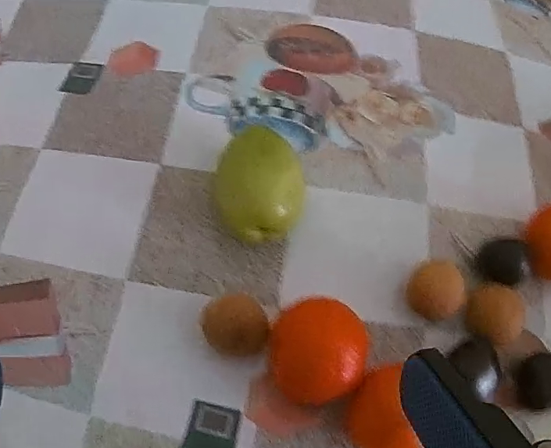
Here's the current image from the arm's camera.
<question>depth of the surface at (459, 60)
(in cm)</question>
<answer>Depth: 27.4 cm.</answer>
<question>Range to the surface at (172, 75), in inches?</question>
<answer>10.1 in.</answer>
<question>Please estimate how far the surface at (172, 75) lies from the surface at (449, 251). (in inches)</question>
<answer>About 6.8 in, straight-line.</answer>
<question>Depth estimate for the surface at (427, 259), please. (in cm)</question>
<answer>The camera is 21.7 cm from the surface at (427, 259).</answer>
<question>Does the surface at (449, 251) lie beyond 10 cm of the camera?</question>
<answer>Yes.</answer>
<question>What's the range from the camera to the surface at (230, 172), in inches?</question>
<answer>I'd say 7.7 in.</answer>
